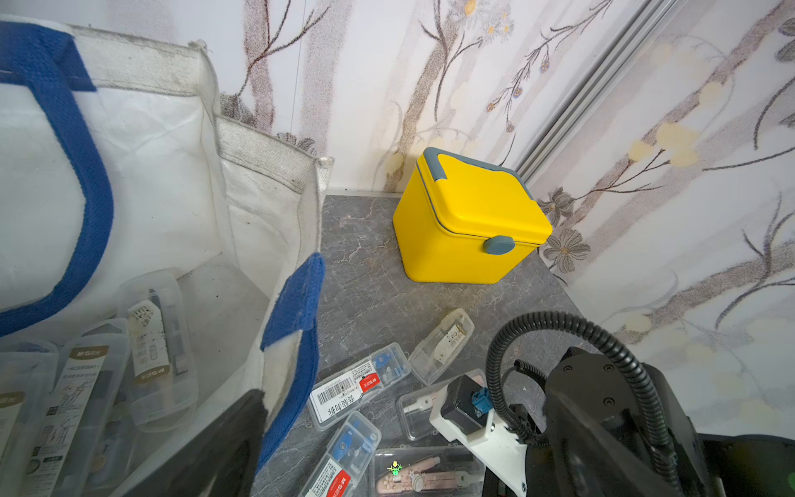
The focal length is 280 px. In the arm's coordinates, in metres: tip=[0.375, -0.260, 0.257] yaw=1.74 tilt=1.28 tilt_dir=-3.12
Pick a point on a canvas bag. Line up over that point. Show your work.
Canvas bag: pixel (142, 185)
Going straight down, the gripper lands at: (293, 487)
Offset right in the image ≈ -0.180 m
Offset up in the image ≈ 0.159 m
Image right, in the arm's axes = (cos(yaw), sin(yaw)) = (cos(1.74), sin(1.74)) = (-0.168, 0.986)
Image up, in the arm's axes = (-sin(yaw), cos(yaw)) = (-0.986, -0.168)
Move = offset right · image right + offset up · image up = -0.180 · (-0.168, 0.986) + 0.159 · (-0.986, -0.168) = (-0.127, -0.204) m
Goal = tip + move = (0.375, -0.260) + (-0.127, -0.204) = (0.248, -0.464) m
Length of the move = √((-0.127)² + (-0.204)²) = 0.240 m
Lined up before the move (within 0.02 m)? 0.240 ≥ 0.02, so no
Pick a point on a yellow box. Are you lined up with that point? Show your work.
Yellow box: pixel (470, 221)
Going straight down, the gripper lands at: (293, 487)
Offset right in the image ≈ 0.136 m
Offset up in the image ≈ 0.244 m
Image right, in the arm's axes = (cos(yaw), sin(yaw)) = (cos(1.74), sin(1.74)) = (-0.168, 0.986)
Image up, in the arm's axes = (-sin(yaw), cos(yaw)) = (-0.986, -0.168)
Move = offset right · image right + offset up · image up = 0.136 · (-0.168, 0.986) + 0.244 · (-0.986, -0.168) = (-0.263, 0.093) m
Goal = tip + move = (0.375, -0.260) + (-0.263, 0.093) = (0.112, -0.167) m
Length of the move = √((-0.263)² + 0.093²) = 0.279 m
Lined up (within 0.02 m)? 0.279 ≥ 0.02, so no
